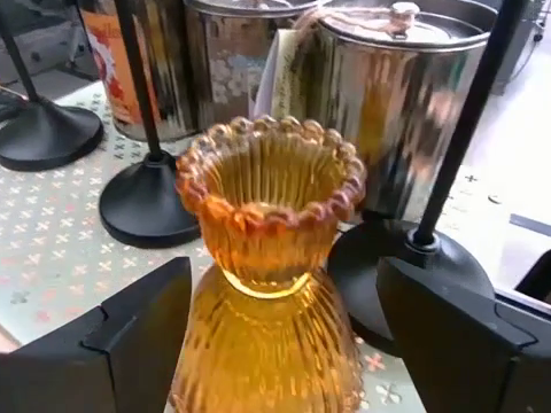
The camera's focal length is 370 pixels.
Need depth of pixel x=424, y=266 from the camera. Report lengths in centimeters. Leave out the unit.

15

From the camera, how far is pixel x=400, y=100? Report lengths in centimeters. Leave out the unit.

15

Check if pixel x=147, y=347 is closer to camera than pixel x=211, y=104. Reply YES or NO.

YES

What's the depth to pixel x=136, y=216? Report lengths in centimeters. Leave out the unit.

18

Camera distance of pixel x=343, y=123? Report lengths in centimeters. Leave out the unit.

16

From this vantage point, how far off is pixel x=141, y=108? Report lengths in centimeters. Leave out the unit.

16

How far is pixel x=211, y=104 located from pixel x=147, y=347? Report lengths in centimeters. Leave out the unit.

15

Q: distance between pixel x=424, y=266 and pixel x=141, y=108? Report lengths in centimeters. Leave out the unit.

14

